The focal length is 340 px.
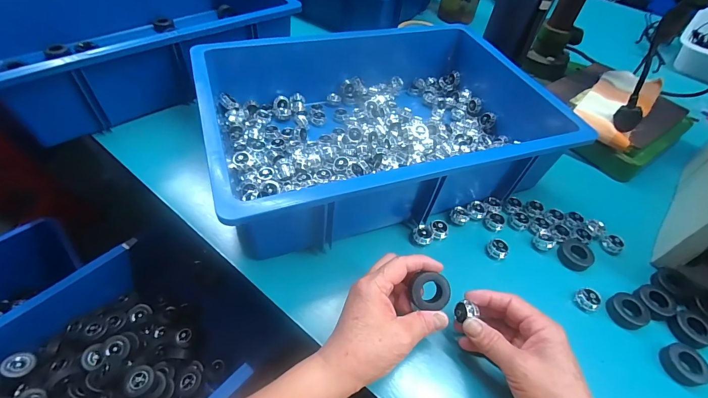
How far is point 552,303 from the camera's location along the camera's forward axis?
40.2cm

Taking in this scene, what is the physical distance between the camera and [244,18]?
554 mm

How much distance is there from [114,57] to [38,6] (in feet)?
1.313

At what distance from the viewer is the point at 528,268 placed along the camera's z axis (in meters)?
0.418

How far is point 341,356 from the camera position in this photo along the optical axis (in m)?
0.270

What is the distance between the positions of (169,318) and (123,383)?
10.7 centimetres

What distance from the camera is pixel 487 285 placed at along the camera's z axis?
16.43 inches

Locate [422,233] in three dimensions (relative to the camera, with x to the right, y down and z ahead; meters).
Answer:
(0.084, 0.042, 0.414)

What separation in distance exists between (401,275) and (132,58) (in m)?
0.459

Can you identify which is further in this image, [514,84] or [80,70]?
[514,84]

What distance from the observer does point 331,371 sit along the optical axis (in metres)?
0.265

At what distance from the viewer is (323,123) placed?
1.765 ft

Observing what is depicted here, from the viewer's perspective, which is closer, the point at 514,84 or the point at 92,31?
the point at 514,84

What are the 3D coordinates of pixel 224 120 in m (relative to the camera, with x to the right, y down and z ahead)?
(-0.190, -0.115, 0.495)

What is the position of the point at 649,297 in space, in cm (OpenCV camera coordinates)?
(34.0, 11.3, 38.7)

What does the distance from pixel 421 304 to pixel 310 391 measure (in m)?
0.122

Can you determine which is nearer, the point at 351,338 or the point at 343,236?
the point at 351,338

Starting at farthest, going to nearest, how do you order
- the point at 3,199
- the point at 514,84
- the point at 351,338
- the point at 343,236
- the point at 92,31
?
1. the point at 3,199
2. the point at 92,31
3. the point at 514,84
4. the point at 343,236
5. the point at 351,338

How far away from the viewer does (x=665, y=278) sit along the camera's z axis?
41.2 cm

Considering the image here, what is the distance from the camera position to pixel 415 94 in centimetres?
62.8

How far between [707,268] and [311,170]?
50.6 cm

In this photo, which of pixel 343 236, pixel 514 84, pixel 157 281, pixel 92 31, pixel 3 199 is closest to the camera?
pixel 343 236

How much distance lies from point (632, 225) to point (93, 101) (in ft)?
2.606
